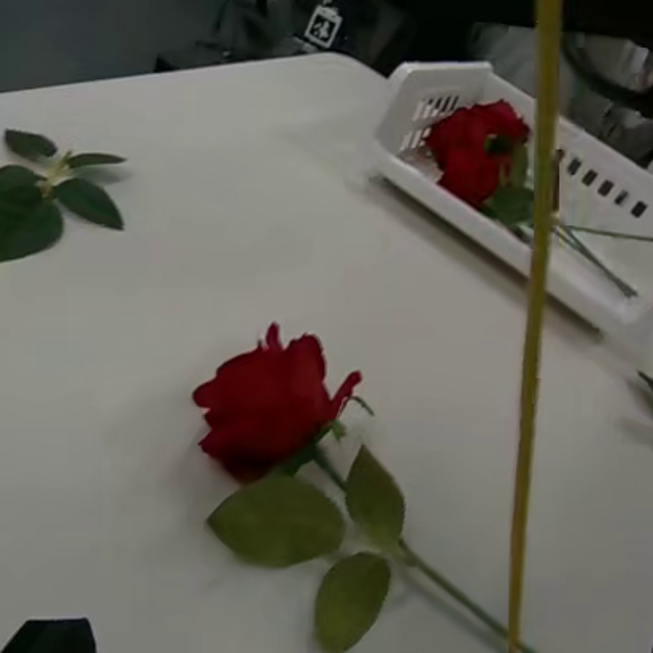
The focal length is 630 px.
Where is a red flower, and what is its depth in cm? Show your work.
Position in the image: (261, 410)
Opposite edges: (210, 455), (321, 352)
Span in pixels = √((321 − 210)² + (455 − 352)²) = 151 px
True span ≈ 8.1 cm
Depth = focal length × true span ÷ span in pixels = 630 × 8.1 ÷ 151 = 33.8 cm
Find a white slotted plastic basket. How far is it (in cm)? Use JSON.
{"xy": [595, 185], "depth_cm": 81.2}
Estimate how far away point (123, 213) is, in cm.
46.7
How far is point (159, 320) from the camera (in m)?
0.40
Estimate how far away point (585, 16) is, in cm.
11.2
